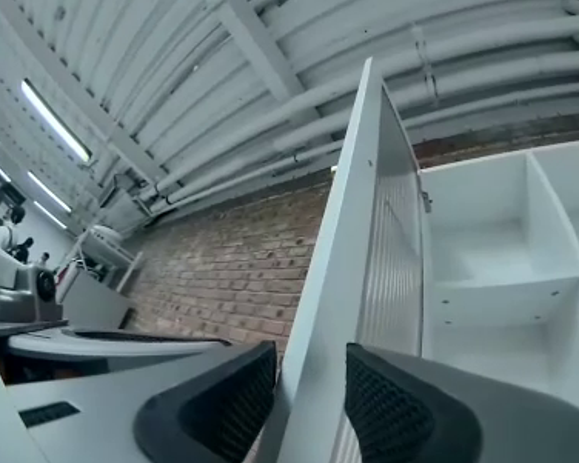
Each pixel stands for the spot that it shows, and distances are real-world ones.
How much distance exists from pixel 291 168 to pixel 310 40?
80.7cm

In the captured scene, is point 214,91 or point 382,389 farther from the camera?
point 214,91

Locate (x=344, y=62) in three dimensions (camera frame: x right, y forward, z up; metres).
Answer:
(0.316, 1.200, 1.033)

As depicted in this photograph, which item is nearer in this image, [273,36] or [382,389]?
[382,389]

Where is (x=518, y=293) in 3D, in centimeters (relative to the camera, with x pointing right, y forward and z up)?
(37.9, 28.0, -10.7)

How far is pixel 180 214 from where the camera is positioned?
254.6cm

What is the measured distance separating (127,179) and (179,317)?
235.5cm

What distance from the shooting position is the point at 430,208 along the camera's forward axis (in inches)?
19.86

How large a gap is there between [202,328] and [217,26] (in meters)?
1.81

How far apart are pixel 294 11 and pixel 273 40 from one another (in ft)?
0.72

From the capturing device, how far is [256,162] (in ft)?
4.96

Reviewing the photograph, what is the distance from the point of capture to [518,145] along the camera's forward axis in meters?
0.72

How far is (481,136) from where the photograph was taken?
2.870 feet

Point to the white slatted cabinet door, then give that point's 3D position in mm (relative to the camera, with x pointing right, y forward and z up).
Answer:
(348, 291), at (36, 139, -37)

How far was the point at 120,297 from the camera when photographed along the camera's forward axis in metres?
1.65

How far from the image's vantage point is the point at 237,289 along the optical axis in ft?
3.81

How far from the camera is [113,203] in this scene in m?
2.95

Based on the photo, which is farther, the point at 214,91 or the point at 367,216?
the point at 214,91
